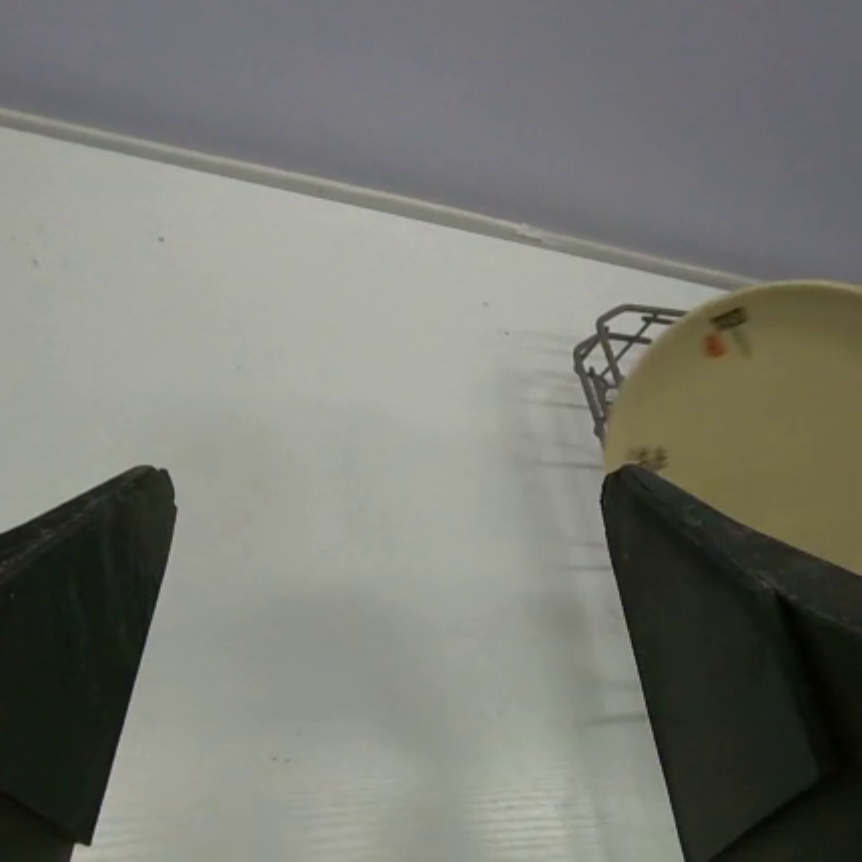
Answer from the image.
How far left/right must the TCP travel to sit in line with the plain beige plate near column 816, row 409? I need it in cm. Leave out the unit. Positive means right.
17.1

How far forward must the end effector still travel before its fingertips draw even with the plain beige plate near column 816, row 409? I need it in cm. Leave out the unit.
11.5

